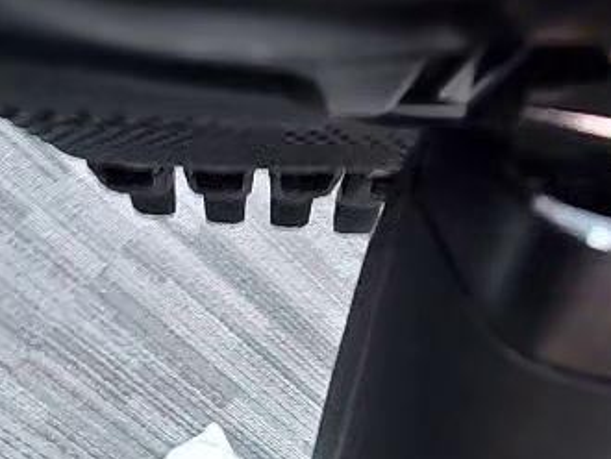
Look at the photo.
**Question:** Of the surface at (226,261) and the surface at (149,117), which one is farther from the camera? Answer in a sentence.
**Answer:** I think the surface at (226,261).

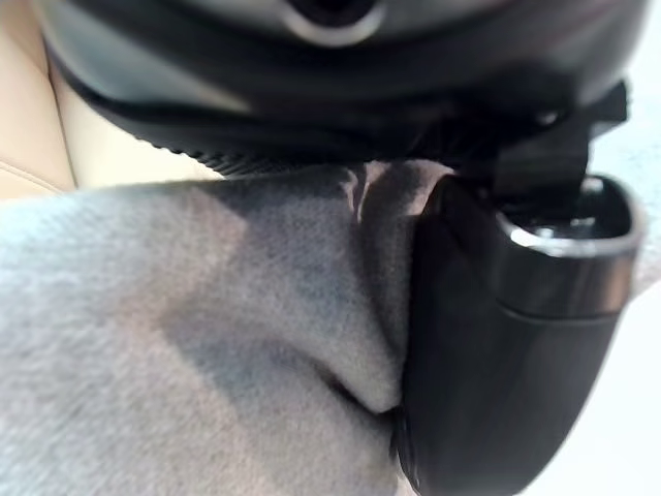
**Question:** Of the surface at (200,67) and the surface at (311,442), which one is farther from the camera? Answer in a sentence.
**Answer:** I think the surface at (311,442).

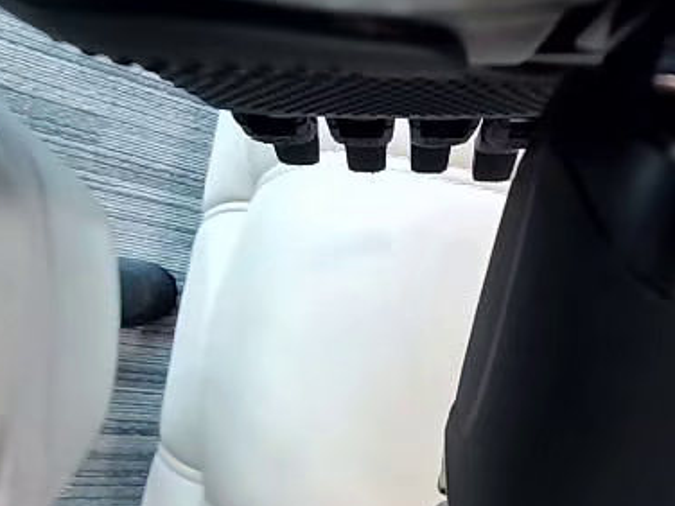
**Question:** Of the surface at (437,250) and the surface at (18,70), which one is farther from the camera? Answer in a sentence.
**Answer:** I think the surface at (18,70).

